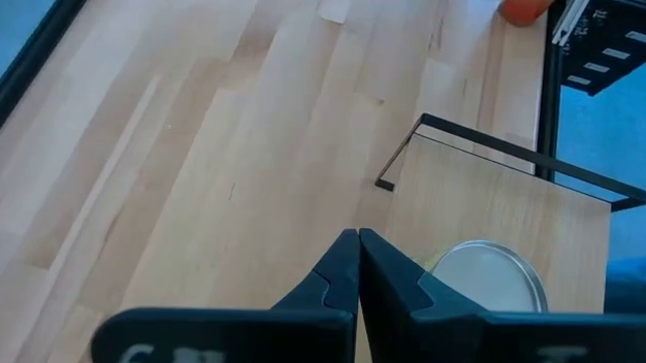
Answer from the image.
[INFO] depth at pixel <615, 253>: 1299 mm
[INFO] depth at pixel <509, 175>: 308 mm
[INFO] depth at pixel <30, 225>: 401 mm
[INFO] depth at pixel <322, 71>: 504 mm
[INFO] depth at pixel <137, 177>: 430 mm
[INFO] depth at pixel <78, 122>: 447 mm
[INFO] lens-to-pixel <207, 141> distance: 454 mm
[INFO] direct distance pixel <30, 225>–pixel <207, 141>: 232 mm
